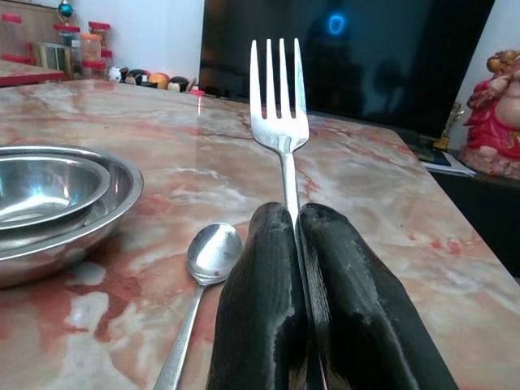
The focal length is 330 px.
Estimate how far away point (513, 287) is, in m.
0.282
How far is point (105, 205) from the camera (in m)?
0.250
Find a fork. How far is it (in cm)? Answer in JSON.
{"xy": [284, 134], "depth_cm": 12.9}
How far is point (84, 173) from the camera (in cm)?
26.8
